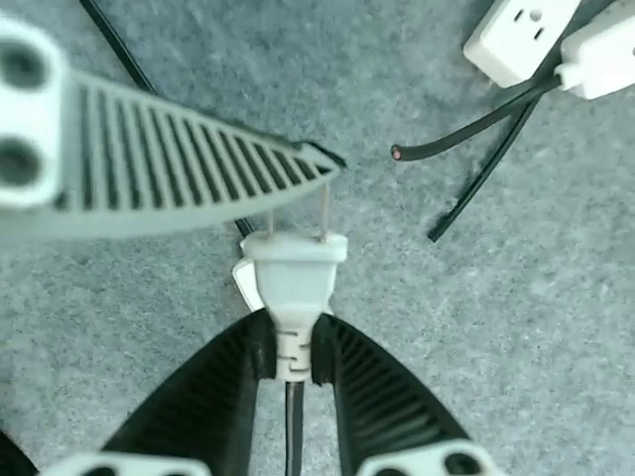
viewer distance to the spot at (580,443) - 0.25 m
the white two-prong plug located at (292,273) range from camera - 0.12 m
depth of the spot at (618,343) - 0.25 m
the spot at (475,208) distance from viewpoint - 0.23 m
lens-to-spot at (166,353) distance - 0.22 m
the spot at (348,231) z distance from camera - 0.22 m
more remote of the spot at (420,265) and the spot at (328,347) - The spot at (420,265)
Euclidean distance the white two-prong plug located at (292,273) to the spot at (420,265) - 0.12 m
